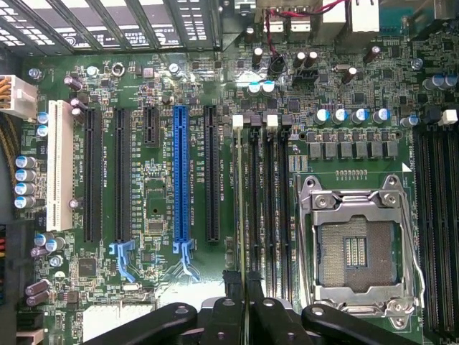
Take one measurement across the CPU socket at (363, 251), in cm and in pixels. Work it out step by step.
Actual size ≈ 7.8 cm
Endpoints: (298, 254), (415, 250)
Size in pixels = sqrt((415 - 298)^2 + (254 - 250)^2) = 117 px
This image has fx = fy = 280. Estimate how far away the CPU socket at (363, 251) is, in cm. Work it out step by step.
Distance = focal length * actual size / size in pixels = 280 * 7.8 / 117 = 18.7 cm
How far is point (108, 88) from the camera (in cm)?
20.0
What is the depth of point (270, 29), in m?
0.184
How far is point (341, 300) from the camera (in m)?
0.184
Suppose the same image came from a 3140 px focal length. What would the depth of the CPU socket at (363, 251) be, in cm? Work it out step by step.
Distance = focal length * actual size / size in pixels = 3140 * 7.8 / 117 = 209.3 cm
